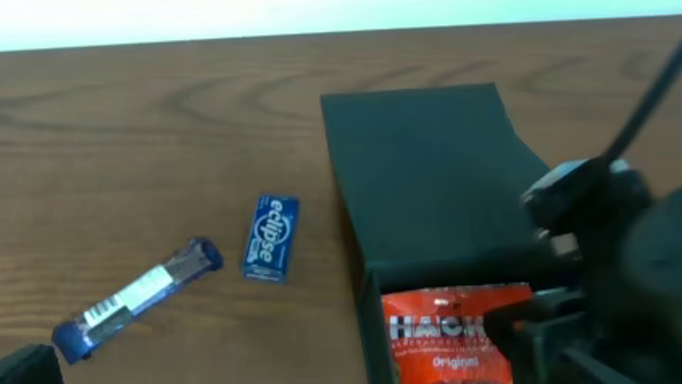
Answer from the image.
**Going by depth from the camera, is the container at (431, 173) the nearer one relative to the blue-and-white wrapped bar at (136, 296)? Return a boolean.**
false

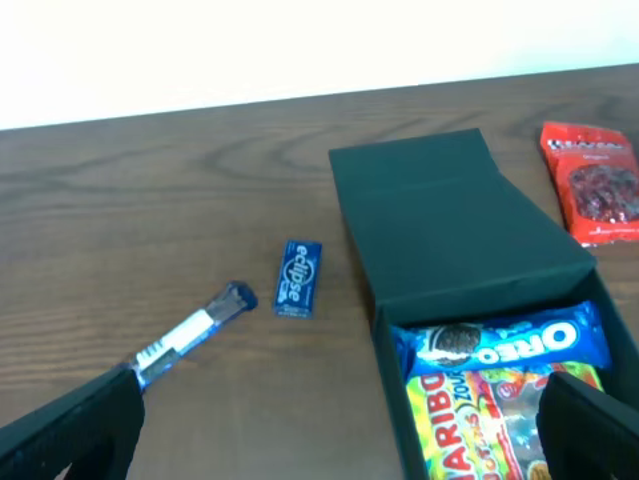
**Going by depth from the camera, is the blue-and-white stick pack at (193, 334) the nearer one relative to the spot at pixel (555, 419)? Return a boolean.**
false

